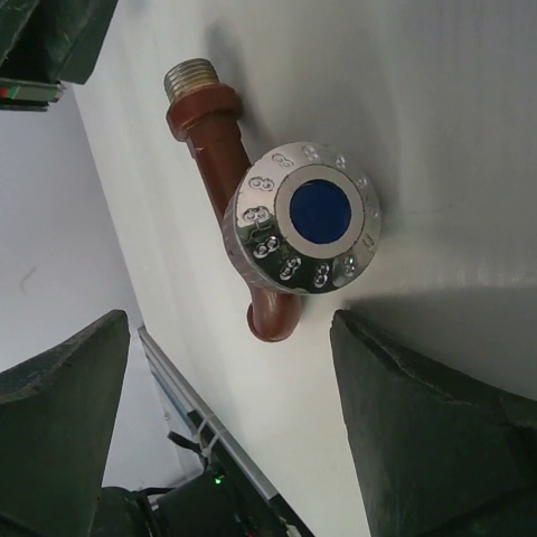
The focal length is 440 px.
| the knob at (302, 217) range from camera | 10 cm |
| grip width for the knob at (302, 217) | 4 cm |
